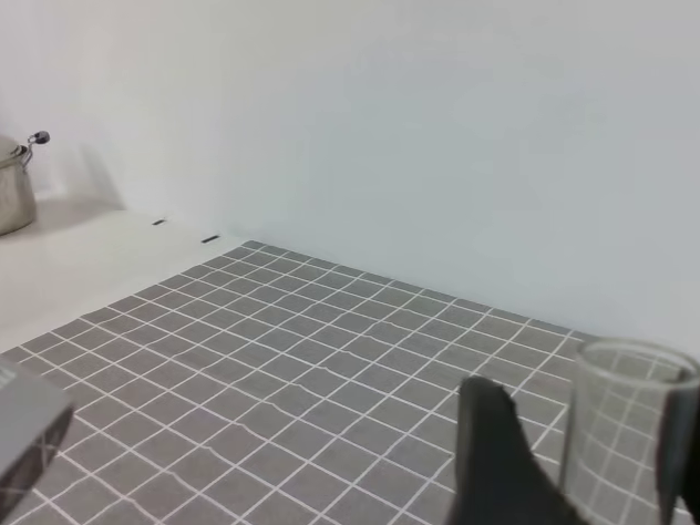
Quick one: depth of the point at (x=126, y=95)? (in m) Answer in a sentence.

The distance between the lens and the point at (x=126, y=95) is 1.134 meters.

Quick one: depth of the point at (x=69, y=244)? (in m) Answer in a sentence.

The distance between the lens and the point at (x=69, y=244) is 1.107 meters.

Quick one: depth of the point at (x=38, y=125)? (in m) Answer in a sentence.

The distance between the lens and the point at (x=38, y=125) is 1.375 meters.

